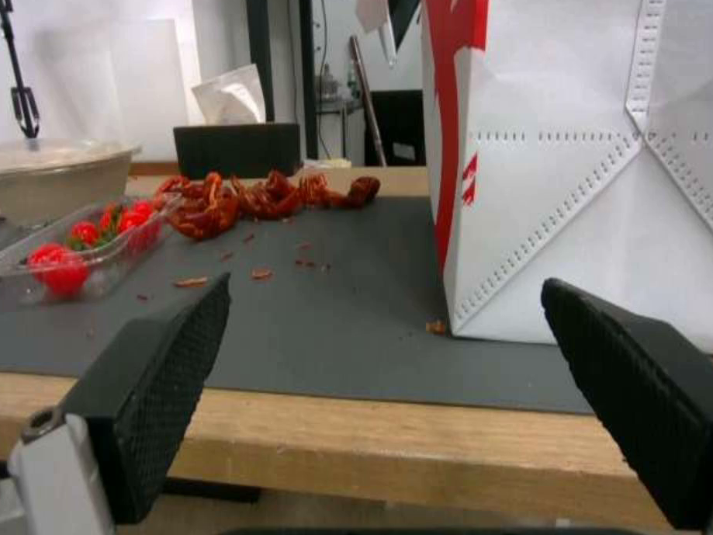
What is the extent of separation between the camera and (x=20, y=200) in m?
0.460

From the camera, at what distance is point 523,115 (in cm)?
19.9

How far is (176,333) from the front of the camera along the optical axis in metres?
0.086

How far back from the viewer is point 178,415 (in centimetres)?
8.6

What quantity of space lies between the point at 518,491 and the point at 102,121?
3.281ft

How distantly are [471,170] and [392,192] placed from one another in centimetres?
40.0

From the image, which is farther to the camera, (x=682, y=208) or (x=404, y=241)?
(x=404, y=241)

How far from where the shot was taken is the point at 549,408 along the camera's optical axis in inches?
6.94

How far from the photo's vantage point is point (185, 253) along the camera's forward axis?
39.2 centimetres

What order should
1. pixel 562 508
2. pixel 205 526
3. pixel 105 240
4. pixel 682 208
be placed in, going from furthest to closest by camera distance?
1. pixel 205 526
2. pixel 105 240
3. pixel 682 208
4. pixel 562 508

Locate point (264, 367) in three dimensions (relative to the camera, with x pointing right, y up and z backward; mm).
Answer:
(-53, -43, -213)

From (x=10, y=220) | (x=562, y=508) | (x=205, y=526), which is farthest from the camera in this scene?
(x=205, y=526)

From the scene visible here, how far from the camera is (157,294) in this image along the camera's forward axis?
0.312 m

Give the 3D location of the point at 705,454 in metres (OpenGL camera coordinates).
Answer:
(0.060, -0.024, -0.065)

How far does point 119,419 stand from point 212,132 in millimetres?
719

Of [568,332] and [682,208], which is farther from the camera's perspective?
[682,208]

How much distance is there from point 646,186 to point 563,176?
4.1 centimetres

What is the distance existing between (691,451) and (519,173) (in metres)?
0.155

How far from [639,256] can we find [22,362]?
37.1 centimetres

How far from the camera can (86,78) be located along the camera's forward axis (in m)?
0.824

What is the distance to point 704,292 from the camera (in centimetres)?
19.9

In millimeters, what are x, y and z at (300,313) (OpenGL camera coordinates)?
(-40, -25, -269)

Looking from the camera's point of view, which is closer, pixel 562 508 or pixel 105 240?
pixel 562 508
